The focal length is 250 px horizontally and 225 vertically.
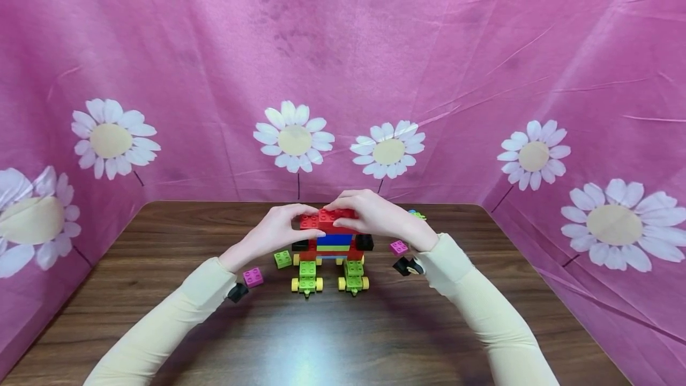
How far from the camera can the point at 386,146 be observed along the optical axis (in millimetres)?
593

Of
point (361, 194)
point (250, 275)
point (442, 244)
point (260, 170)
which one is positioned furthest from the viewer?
point (260, 170)

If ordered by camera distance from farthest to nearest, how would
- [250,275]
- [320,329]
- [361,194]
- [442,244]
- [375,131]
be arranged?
[375,131] > [250,275] > [320,329] > [361,194] > [442,244]

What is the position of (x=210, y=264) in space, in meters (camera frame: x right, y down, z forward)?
(-0.179, 0.111, 0.347)

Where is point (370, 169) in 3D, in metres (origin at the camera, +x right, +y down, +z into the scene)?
(0.085, -0.070, 0.647)

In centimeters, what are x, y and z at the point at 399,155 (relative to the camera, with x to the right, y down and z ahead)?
(15.6, -10.4, 61.9)

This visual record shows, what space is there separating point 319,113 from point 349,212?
0.839 feet

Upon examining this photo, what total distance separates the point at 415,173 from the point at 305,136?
1.046 ft

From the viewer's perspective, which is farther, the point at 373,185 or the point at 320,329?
the point at 373,185

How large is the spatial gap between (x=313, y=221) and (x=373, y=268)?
0.225 m

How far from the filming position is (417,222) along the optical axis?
0.352m

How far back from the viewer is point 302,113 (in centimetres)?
53.2

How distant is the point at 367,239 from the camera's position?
0.490 m

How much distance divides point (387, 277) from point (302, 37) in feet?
1.803

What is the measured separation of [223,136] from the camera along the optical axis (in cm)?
55.7

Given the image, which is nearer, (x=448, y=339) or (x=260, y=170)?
(x=448, y=339)

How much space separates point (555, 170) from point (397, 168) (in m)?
0.347

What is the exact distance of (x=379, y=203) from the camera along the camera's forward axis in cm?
35.9

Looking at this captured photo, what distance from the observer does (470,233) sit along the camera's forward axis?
0.703 meters

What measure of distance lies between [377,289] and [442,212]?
37.7 centimetres

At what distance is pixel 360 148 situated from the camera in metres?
0.595

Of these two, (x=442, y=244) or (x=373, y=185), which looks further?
(x=373, y=185)

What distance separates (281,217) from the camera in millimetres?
394
